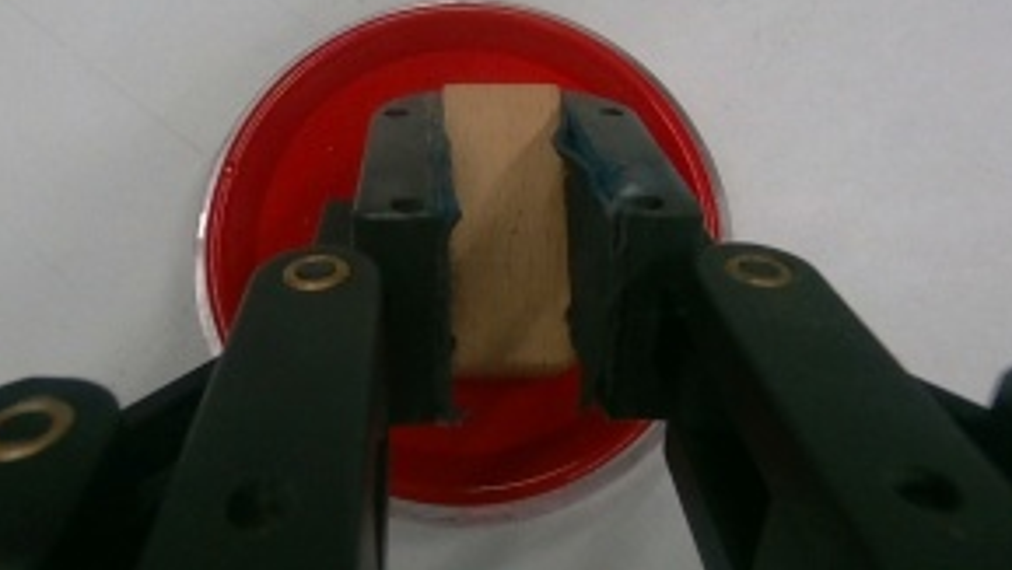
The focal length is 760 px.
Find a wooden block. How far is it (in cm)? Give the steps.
Pixel: (506, 246)
Edges: (499, 86), (515, 376)
Apparent size = √((515 - 499)² + (376 - 86)²) = 290 px
Physical size ≈ 3.8 cm
Distance = focal length · physical size / apparent size = 760 · 3.8 / 290 = 10.0 cm
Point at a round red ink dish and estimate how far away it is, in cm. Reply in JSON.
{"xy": [534, 449], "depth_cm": 10.5}
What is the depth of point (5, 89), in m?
0.14
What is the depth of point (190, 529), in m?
0.05
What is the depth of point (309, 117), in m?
0.12
